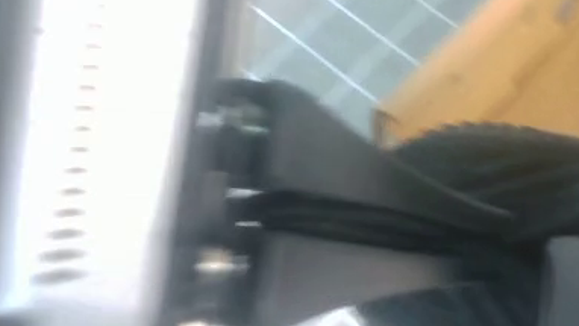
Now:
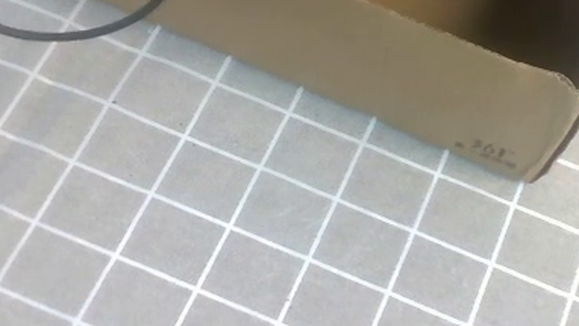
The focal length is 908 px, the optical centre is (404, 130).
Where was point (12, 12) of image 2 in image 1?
hidden
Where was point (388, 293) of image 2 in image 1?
out of view
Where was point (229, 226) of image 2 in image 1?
out of view
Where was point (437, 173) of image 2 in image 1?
out of view
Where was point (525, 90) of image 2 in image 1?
out of view
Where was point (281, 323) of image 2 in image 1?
out of view
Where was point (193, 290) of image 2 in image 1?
out of view
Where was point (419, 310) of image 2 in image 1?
out of view
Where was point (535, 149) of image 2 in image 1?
out of view
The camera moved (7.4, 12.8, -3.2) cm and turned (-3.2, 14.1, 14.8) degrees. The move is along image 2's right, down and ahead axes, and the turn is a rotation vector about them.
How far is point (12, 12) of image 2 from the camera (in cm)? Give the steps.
In image 1: hidden, so can't triangulate
Depth by eye ~ 55.1 cm
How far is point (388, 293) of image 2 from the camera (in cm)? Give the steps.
In image 1: out of view, so can't triangulate
Depth by eye ~ 50.3 cm
